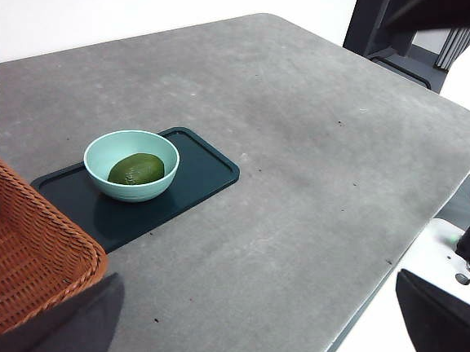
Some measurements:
Exercise: find the lateral displacement from the fingertips to the avocado.

About 16.8 centimetres to the left, I think.

Determine if the wicker basket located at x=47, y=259 is positioned left of the end effector. Answer yes or no.

Yes.

Can you tell how far the avocado is from the camera?

About 52.1 centimetres.

Along the gripper's pointing direction, would the wicker basket lie beyond a 13 centimetres advance? Answer yes or no.

Yes.

